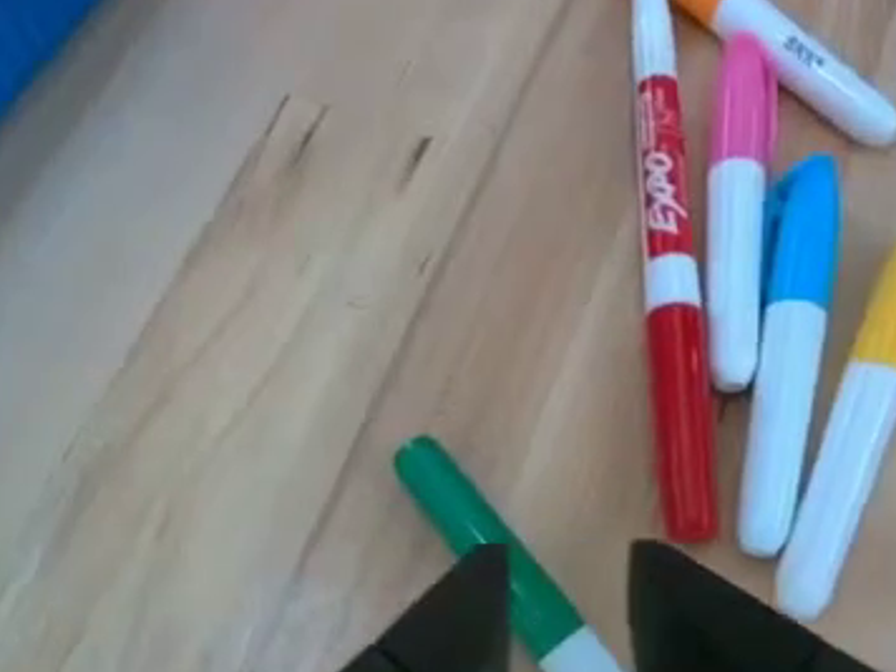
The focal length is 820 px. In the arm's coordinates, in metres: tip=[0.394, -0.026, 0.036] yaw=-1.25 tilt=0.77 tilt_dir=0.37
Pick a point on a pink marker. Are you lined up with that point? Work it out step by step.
Pink marker: pixel (743, 104)
Where the gripper would land if it went straight down: (570, 630)
Error right in the image ≈ 0.042 m
Error up in the image ≈ 0.114 m
Image right, in the arm's axes = (cos(yaw), sin(yaw)) = (cos(-1.25), sin(-1.25)) = (0.315, -0.949)
Image up, in the arm's axes = (-sin(yaw), cos(yaw)) = (0.949, 0.315)
Move = error right · image right + error up · image up = 0.042 · (0.315, -0.949) + 0.114 · (0.949, 0.315) = (0.121, -0.004) m
Goal = tip + move = (0.394, -0.026) + (0.121, -0.004) = (0.515, -0.030) m
Distance to move = √(0.121² + (-0.004)²) = 0.121 m
Lined up (within 0.02 m)? 0.121 ≥ 0.02, so no
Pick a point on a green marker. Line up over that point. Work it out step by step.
Green marker: pixel (572, 655)
Where the gripper would land if it went straight down: (570, 630)
Error right in the image ≈ 0.000 m
Error up in the image ≈ -0.003 m
Image right, in the arm's axes = (cos(yaw), sin(yaw)) = (cos(-1.25), sin(-1.25)) = (0.315, -0.949)
Image up, in the arm's axes = (-sin(yaw), cos(yaw)) = (0.949, 0.315)
Move = error right · image right + error up · image up = 0.000 · (0.315, -0.949) + (-0.003) · (0.949, 0.315) = (-0.003, -0.001) m
Goal = tip + move = (0.394, -0.026) + (-0.003, -0.001) = (0.391, -0.027) m
Distance to move = √((-0.003)² + (-0.001)²) = 0.003 m
Already lined up (within 0.02 m)? 0.003 < 0.02, so yes
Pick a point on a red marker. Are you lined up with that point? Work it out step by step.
Red marker: pixel (678, 343)
Where the gripper would land if it went straight down: (570, 630)
Error right in the image ≈ 0.023 m
Error up in the image ≈ 0.056 m
Image right, in the arm's axes = (cos(yaw), sin(yaw)) = (cos(-1.25), sin(-1.25)) = (0.315, -0.949)
Image up, in the arm's axes = (-sin(yaw), cos(yaw)) = (0.949, 0.315)
Move = error right · image right + error up · image up = 0.023 · (0.315, -0.949) + 0.056 · (0.949, 0.315) = (0.060, -0.004) m
Goal = tip + move = (0.394, -0.026) + (0.060, -0.004) = (0.454, -0.030) m
Distance to move = √(0.060² + (-0.004)²) = 0.060 m
Lined up (within 0.02 m)? 0.060 ≥ 0.02, so no
